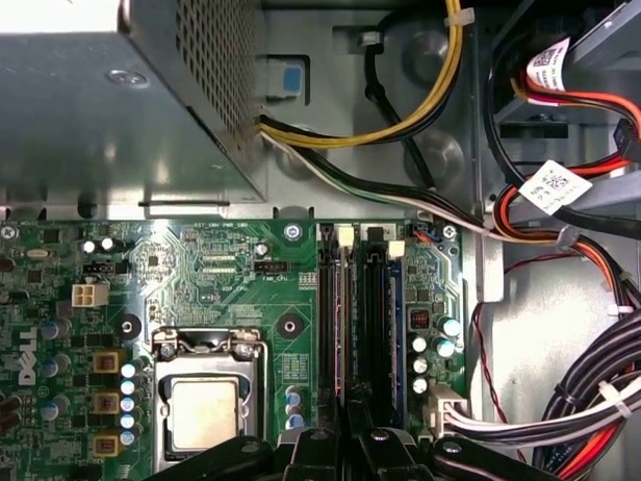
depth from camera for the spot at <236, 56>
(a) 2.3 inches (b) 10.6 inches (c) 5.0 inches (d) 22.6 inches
c
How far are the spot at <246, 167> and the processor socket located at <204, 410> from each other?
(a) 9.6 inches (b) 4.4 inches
b
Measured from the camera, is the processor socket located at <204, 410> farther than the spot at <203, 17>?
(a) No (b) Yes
b
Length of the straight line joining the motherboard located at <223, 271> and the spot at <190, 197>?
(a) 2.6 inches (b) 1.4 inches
b
